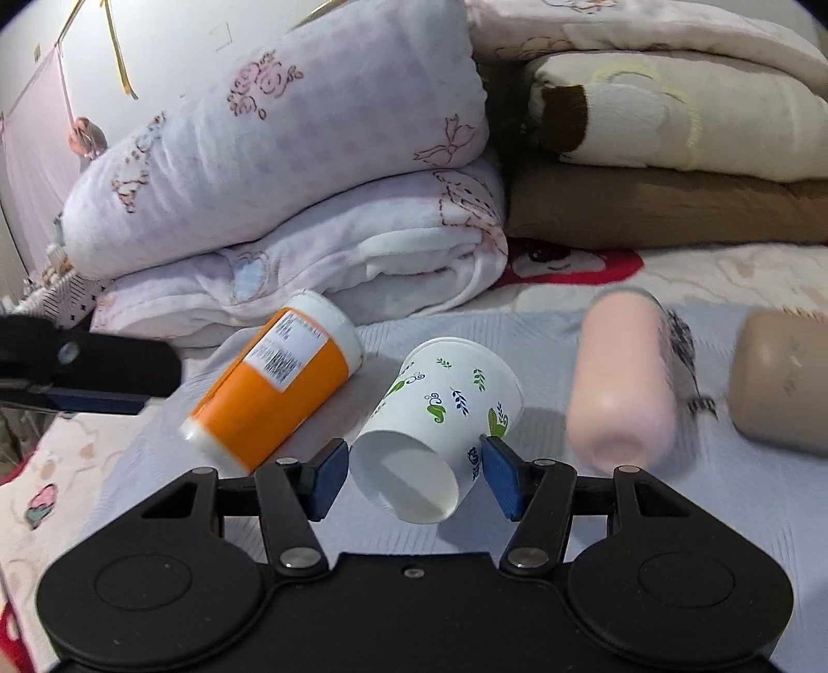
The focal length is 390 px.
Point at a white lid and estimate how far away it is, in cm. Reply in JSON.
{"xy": [309, 302], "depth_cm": 27.4}
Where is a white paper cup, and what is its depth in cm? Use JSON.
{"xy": [415, 456], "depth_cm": 13.3}
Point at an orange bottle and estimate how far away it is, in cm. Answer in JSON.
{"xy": [309, 349], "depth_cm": 25.8}
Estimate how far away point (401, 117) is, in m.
0.295
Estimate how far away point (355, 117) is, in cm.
29.0
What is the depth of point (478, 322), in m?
0.329
